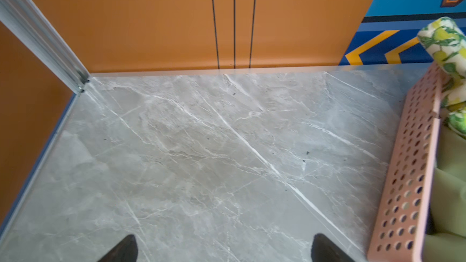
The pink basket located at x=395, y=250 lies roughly 20.1cm from the fingertips.
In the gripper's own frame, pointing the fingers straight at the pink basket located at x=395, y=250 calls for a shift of 17.4cm right and 8.6cm down.
